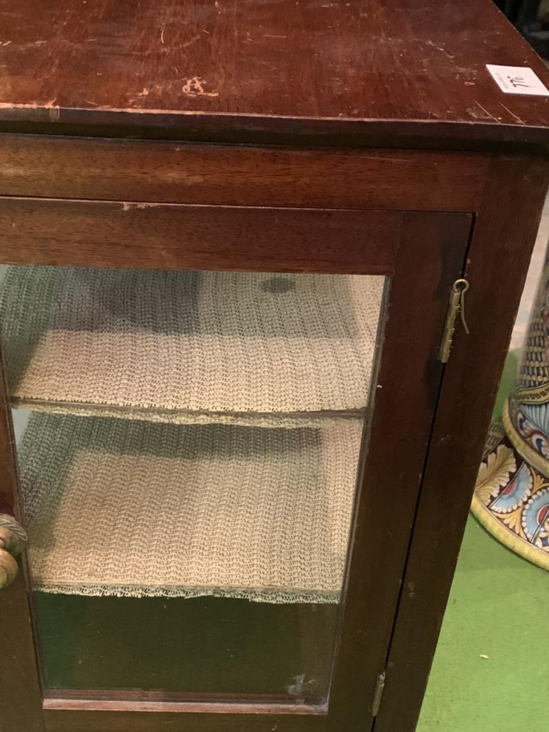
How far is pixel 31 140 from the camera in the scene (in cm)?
58

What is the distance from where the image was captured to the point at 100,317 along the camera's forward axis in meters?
0.81

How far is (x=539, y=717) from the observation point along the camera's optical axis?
3.61 feet

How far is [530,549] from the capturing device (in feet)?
4.27

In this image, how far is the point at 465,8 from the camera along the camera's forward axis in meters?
0.78

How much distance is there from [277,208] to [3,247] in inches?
7.9

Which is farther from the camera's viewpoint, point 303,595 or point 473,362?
point 303,595

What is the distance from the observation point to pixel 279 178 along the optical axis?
609 mm

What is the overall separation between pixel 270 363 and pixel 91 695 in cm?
43

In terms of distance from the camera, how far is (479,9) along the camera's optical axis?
2.57 ft

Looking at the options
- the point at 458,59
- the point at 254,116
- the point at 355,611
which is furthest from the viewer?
the point at 355,611

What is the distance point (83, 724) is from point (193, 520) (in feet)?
0.84

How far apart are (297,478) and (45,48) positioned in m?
0.49

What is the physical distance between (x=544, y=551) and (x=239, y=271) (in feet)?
2.70

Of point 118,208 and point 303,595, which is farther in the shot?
point 303,595

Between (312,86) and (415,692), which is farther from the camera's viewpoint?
(415,692)

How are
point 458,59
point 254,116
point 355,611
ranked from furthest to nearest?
point 355,611 > point 458,59 > point 254,116

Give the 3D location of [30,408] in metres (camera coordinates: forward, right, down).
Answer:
(0.76, -0.21, 0.04)

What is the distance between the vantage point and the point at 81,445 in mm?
950

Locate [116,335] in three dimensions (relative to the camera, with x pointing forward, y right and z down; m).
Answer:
(0.80, -0.15, -0.03)

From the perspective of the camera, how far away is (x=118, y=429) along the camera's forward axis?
0.99 metres

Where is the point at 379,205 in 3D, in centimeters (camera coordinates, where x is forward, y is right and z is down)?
(63, 7, -11)

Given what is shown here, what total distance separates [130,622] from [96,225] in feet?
2.00
